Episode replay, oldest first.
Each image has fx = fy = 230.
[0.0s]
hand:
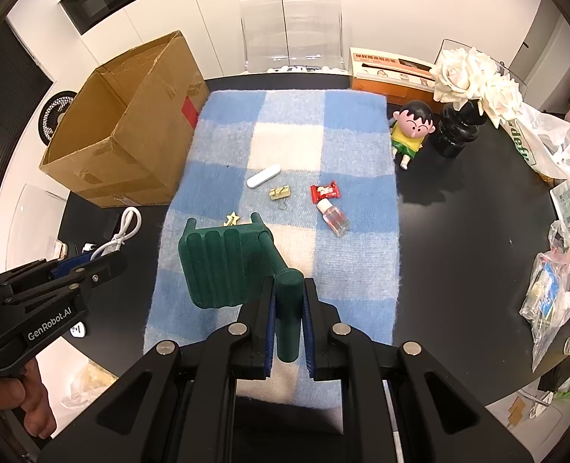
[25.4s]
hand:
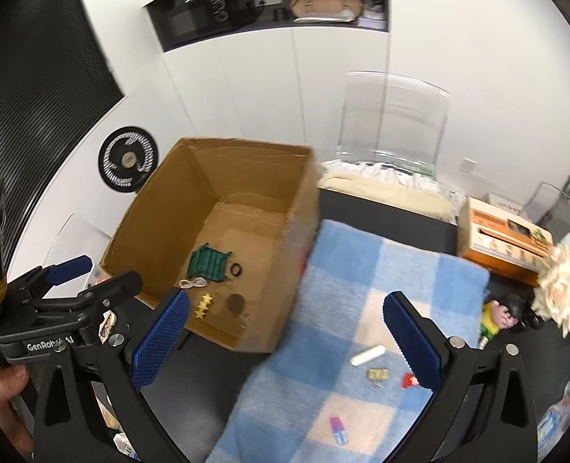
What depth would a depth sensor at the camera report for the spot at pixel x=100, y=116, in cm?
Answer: It's about 83.3 cm away.
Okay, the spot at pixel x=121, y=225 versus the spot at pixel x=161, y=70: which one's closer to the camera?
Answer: The spot at pixel x=121, y=225.
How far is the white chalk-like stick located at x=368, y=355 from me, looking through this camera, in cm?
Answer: The depth is 33.8 cm.
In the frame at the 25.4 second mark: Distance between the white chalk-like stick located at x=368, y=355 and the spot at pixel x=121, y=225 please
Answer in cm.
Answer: They're about 46.9 cm apart.
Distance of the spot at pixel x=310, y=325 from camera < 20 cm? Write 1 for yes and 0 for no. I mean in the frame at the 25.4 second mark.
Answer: 0
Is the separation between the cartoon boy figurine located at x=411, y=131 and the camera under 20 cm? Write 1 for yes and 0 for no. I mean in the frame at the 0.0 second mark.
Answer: 0
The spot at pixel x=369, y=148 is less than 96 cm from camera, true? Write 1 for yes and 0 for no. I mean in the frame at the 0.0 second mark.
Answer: 1
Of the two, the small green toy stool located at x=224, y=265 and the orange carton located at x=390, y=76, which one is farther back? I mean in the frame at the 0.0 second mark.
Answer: Probably the orange carton.
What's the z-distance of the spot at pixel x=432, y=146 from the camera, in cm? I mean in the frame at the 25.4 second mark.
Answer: 83.0 cm.
